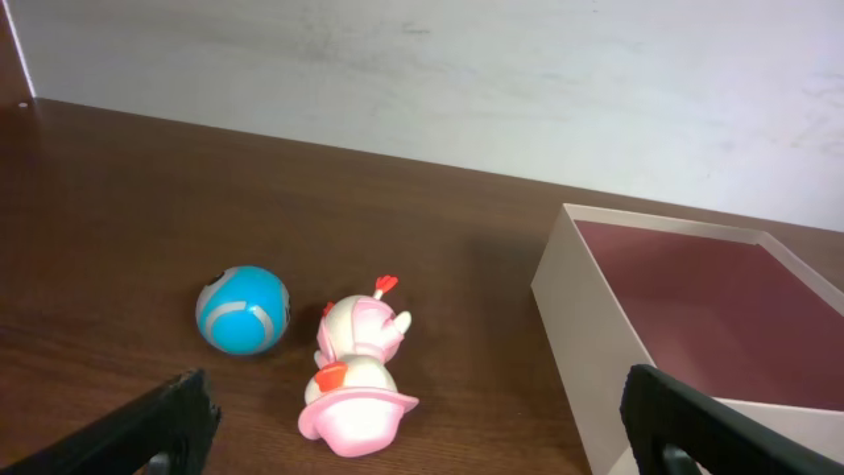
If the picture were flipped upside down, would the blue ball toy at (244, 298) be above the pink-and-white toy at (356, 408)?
no
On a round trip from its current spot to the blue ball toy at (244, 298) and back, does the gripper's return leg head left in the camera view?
no
